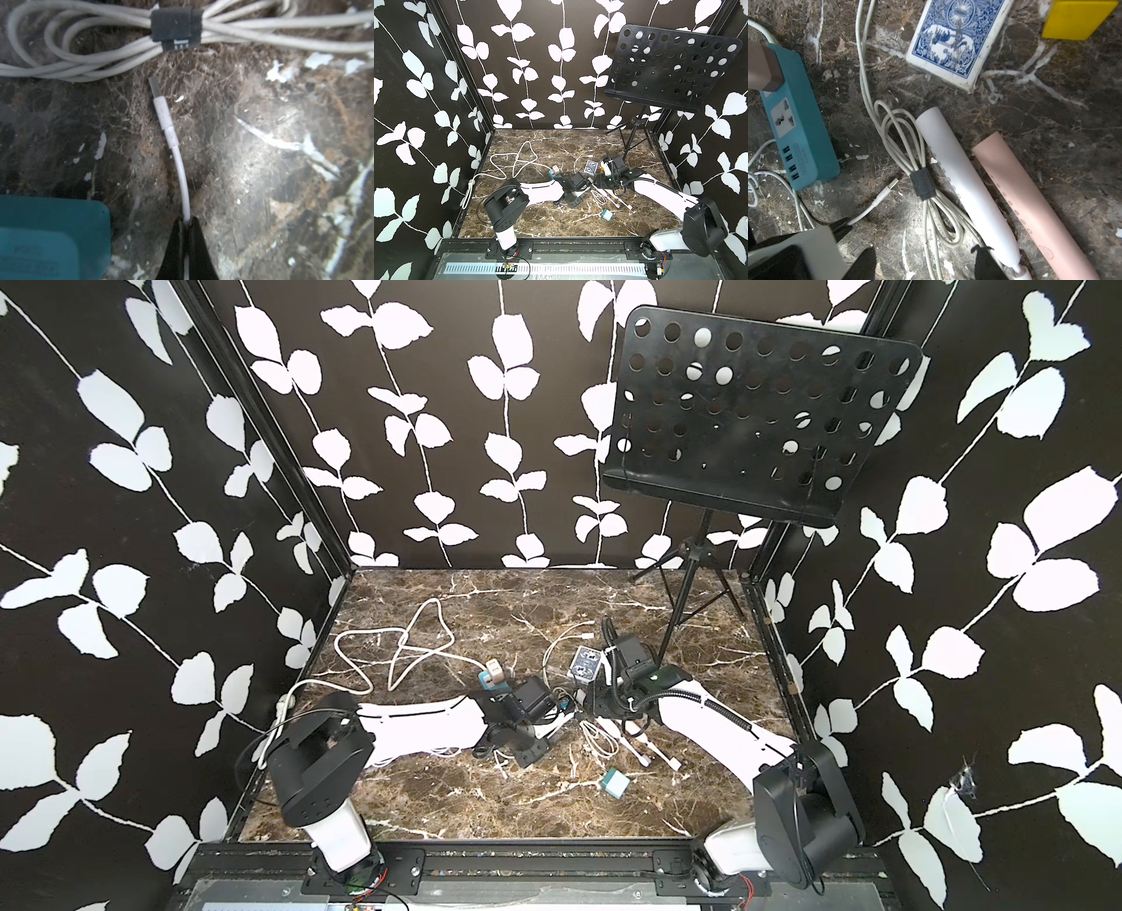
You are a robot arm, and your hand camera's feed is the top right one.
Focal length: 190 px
Looking at the image, does the white toothbrush seen at (965,182) sit to the right of the end effector? Write 1 for yes and 0 for no.
1

What forward distance along the approach axis separates the fingertips from the white toothbrush seen at (965,182)? [mm] Leave out the unit.
64

